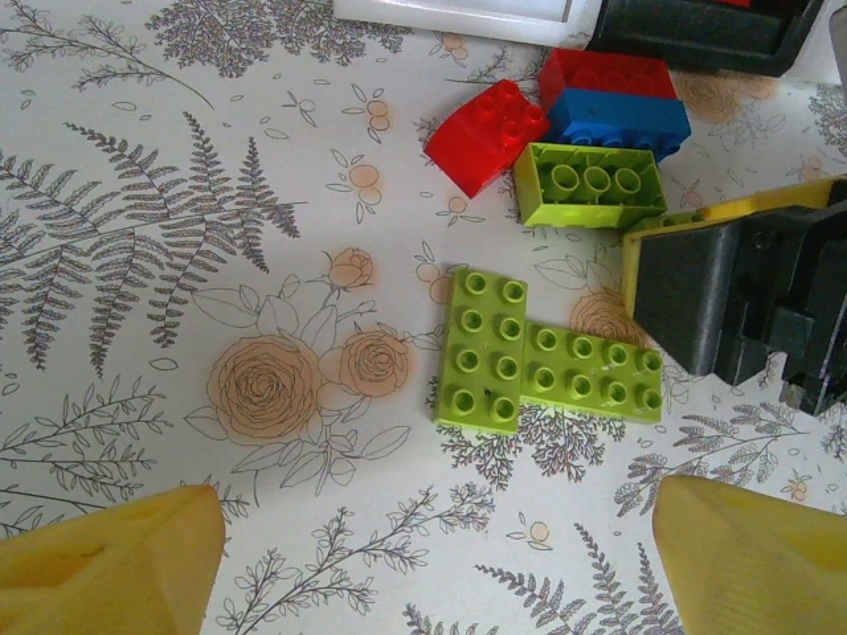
Input: In three-dimensional space, how far apart are the lime brick at x=577, y=371 and the red rectangular plastic brick at x=569, y=69 (cm)?
Output: My estimate is 14cm.
Input: Edge to edge, how wide is the lime brick at x=577, y=371 (cm)?
Output: Probably around 3cm.
Input: i need the depth for the red rectangular plastic brick at x=569, y=69
Answer in cm.
Output: I'd estimate 24cm.
Input: How long is the blue brick at x=586, y=118 please (cm)?
Output: About 7cm.
